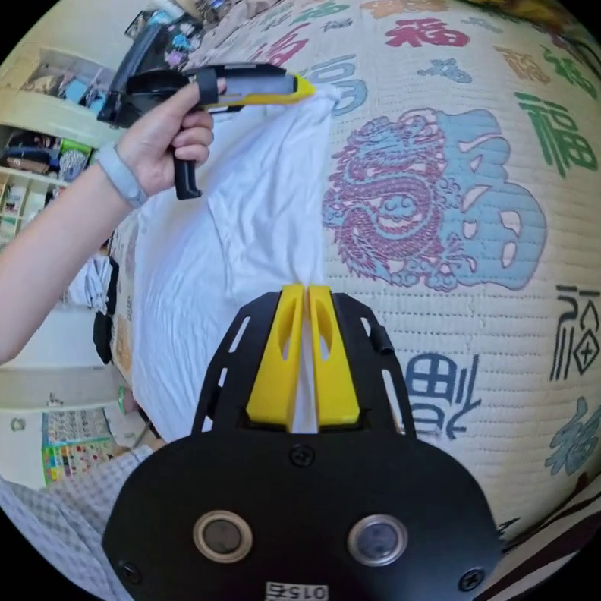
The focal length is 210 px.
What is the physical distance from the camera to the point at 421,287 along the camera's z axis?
0.142 metres

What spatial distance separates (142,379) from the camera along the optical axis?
0.387 meters

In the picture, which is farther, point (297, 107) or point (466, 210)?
point (297, 107)

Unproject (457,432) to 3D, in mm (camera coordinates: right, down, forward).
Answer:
(124, 107, 122)

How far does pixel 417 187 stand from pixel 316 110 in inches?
6.11

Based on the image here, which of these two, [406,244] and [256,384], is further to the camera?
[406,244]

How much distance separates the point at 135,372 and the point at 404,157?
0.607 m

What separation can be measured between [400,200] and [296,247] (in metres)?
0.101

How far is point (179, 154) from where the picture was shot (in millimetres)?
168

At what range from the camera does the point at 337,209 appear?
17.6cm

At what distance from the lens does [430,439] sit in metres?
0.130

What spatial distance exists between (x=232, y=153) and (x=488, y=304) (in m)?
0.341

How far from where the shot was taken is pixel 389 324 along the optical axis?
15.3 cm

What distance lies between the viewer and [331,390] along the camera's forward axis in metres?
0.066

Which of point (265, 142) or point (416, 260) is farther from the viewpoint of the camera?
point (265, 142)

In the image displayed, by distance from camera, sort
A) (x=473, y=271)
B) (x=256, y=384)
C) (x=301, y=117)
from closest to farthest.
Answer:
(x=256, y=384) < (x=473, y=271) < (x=301, y=117)

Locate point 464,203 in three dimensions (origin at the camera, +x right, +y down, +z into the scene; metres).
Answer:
(0.125, -0.072, 0.122)

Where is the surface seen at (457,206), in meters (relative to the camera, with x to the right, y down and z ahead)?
(0.119, -0.071, 0.125)

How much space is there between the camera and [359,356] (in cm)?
7.7

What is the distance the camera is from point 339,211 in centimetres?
17.5

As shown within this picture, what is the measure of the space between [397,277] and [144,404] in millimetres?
550

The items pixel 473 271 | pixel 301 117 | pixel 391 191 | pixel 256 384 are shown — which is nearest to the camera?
pixel 256 384

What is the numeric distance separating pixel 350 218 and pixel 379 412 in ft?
0.504
